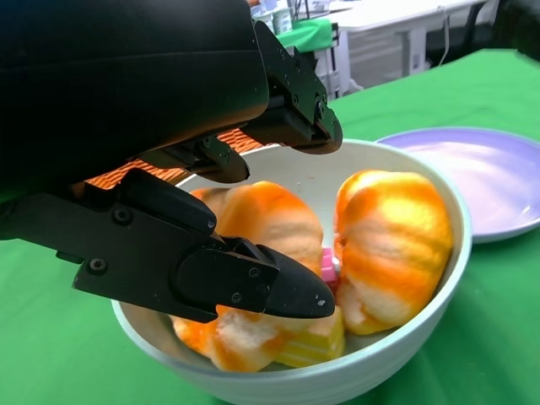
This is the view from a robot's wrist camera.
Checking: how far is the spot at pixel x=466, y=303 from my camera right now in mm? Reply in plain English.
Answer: The depth is 239 mm.
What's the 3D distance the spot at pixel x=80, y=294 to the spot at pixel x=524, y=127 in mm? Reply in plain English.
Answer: Close to 561 mm.
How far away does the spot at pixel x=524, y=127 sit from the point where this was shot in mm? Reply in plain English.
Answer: It's roughly 426 mm from the lens.
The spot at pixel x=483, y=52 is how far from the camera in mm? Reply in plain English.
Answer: Approximately 717 mm.
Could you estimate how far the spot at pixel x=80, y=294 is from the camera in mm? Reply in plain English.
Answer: Somewhere near 323 mm.
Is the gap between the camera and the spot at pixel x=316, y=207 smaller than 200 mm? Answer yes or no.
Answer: no
